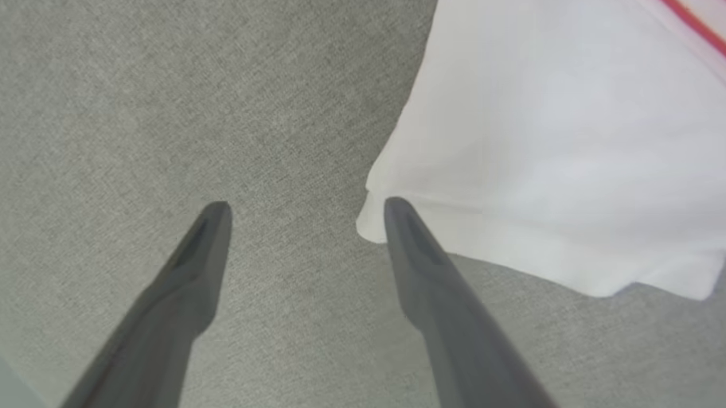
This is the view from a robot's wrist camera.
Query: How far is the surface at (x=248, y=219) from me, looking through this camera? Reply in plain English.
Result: Its depth is about 171 millimetres.
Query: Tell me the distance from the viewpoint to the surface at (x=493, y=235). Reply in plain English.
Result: 160 millimetres.
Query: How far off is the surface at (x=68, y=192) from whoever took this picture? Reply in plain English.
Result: The depth is 184 millimetres.
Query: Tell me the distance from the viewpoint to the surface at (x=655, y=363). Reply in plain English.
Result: 174 millimetres.
